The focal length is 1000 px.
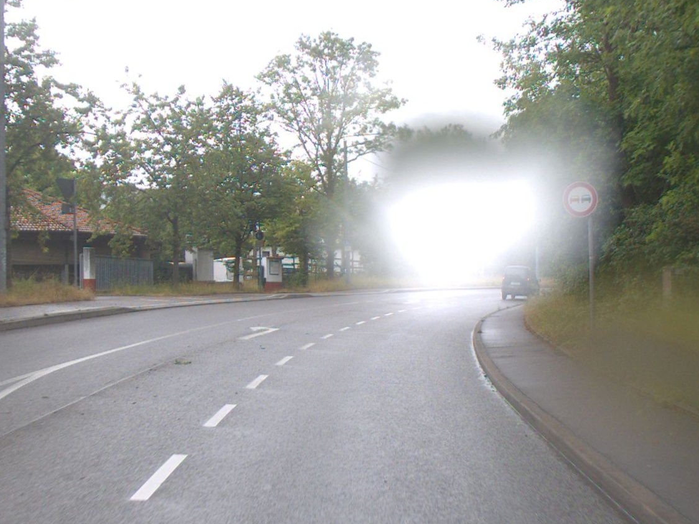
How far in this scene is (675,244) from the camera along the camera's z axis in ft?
57.5

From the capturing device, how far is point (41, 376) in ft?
42.1

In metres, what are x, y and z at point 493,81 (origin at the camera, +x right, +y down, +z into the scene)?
(6.07, -7.24, 42.29)

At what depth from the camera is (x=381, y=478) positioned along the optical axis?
292 inches

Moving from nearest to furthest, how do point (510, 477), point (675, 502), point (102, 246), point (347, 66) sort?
point (675, 502) → point (510, 477) → point (102, 246) → point (347, 66)

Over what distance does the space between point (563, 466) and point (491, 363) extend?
24.6ft

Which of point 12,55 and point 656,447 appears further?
point 12,55

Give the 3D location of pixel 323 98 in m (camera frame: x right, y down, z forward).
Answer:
(-1.67, -9.84, 63.38)

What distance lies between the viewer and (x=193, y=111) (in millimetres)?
41067

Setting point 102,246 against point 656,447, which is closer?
point 656,447

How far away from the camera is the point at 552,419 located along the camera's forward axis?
977 cm

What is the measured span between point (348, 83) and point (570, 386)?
2224 inches

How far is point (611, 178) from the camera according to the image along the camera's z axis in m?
20.1

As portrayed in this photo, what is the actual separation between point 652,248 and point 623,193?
2.97 m

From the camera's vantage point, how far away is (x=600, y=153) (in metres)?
19.6

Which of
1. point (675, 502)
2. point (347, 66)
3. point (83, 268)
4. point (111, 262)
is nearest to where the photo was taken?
point (675, 502)

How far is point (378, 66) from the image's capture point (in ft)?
215

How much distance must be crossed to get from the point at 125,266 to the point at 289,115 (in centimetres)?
2309

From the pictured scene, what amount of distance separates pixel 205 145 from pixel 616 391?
32.1m

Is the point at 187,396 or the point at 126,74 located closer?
the point at 187,396

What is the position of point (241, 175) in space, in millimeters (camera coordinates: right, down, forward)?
(-4894, -3729, 45652)

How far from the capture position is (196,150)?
4032cm

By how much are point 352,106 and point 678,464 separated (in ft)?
189
